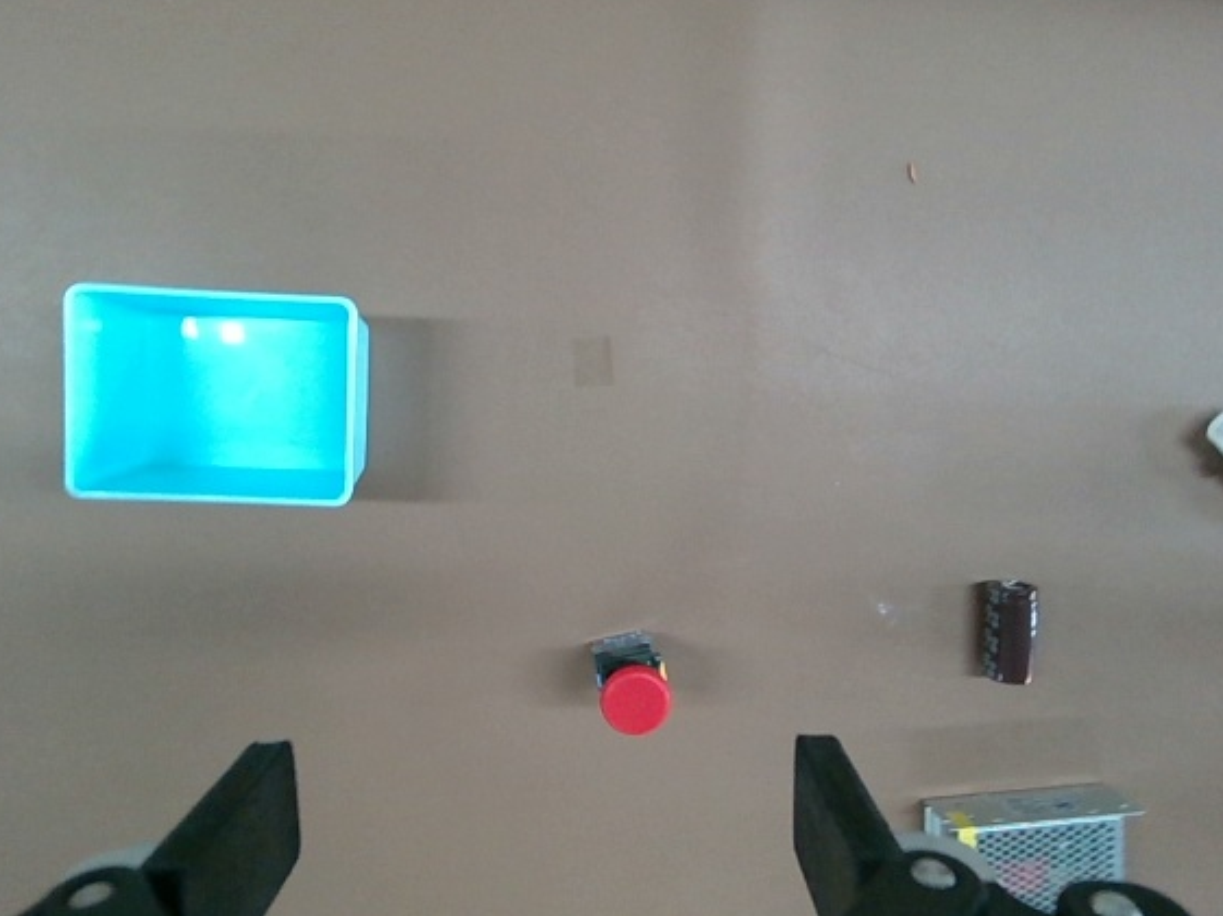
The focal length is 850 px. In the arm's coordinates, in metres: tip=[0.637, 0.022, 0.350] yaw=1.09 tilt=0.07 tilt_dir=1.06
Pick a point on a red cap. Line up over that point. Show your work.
Red cap: pixel (633, 692)
Spot straight below the gripper: (545, 488)
Offset right in the image ≈ 0.045 m
Offset up in the image ≈ -0.104 m
Image right, in the arm's axes = (cos(yaw), sin(yaw)) = (cos(1.09), sin(1.09)) = (0.462, 0.887)
Image up, in the arm's axes = (-sin(yaw), cos(yaw)) = (-0.887, 0.462)
Move = offset right × image right + offset up × image up = 0.045 × (0.462, 0.887) + (-0.104) × (-0.887, 0.462) = (0.113, -0.008) m
Goal = tip + move = (0.637, 0.022) + (0.113, -0.008) = (0.750, 0.014) m
Length of the move = √(0.113² + (-0.008)²) = 0.113 m
Lined up before the move (within 0.02 m)? 0.113 ≥ 0.02, so no
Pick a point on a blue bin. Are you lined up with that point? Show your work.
Blue bin: pixel (201, 395)
Spot straight below the gripper: (545, 488)
Offset right in the image ≈ -0.202 m
Offset up in the image ≈ 0.061 m
Image right, in the arm's axes = (cos(yaw), sin(yaw)) = (cos(1.09), sin(1.09)) = (0.462, 0.887)
Image up, in the arm's axes = (-sin(yaw), cos(yaw)) = (-0.887, 0.462)
Move = offset right × image right + offset up × image up = -0.202 × (0.462, 0.887) + 0.061 × (-0.887, 0.462) = (-0.147, -0.151) m
Goal = tip + move = (0.637, 0.022) + (-0.147, -0.151) = (0.490, -0.129) m
Length of the move = √((-0.147)² + (-0.151)²) = 0.211 m
Lined up (within 0.02 m)? 0.211 ≥ 0.02, so no
